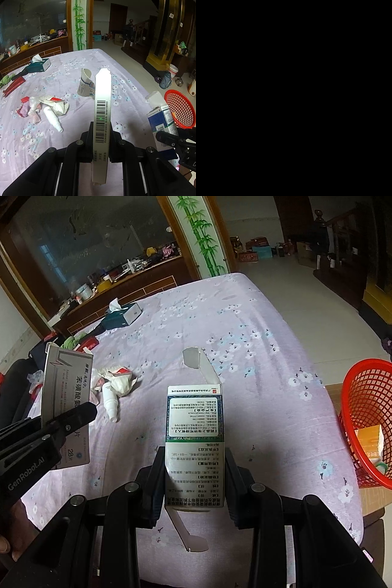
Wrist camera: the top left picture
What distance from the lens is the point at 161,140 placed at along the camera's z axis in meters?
0.109

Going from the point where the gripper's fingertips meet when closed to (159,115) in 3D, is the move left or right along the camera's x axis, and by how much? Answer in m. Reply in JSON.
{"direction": "right", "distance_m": 0.095}

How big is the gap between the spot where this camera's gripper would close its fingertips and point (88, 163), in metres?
0.139

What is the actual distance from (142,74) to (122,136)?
6.482 ft

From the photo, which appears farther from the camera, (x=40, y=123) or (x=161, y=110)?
(x=40, y=123)

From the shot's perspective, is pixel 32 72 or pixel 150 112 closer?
pixel 150 112

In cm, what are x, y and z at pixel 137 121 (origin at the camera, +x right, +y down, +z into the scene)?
(12.4, 7.4, 26.8)

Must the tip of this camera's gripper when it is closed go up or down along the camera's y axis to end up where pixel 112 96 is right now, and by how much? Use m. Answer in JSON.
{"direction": "up", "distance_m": 0.045}

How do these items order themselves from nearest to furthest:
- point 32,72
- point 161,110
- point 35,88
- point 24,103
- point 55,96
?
1. point 161,110
2. point 24,103
3. point 55,96
4. point 35,88
5. point 32,72

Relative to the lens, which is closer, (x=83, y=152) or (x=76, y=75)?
(x=83, y=152)

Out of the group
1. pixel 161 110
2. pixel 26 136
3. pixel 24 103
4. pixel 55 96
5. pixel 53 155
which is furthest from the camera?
pixel 55 96

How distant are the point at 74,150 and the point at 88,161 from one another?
0.050ft

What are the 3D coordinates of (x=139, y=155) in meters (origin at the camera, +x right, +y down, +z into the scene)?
(0.035, 0.049, 0.063)

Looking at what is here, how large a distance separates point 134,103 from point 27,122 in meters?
0.399

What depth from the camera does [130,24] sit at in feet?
7.089

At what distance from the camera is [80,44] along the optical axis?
1.122 metres

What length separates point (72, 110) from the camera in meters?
0.299

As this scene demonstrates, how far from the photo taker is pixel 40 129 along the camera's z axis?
24.4cm

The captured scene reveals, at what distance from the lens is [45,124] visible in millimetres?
256

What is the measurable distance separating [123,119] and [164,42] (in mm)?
1964

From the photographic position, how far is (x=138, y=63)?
7.356 feet

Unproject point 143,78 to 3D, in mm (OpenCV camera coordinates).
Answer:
(947, -413, 1756)

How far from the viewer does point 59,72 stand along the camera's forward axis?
18.29 inches

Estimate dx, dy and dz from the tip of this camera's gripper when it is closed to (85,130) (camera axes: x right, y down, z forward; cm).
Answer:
(-3.9, 5.4, 12.2)

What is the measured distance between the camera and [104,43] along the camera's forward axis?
3.471 meters

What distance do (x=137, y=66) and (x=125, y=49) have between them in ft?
3.722
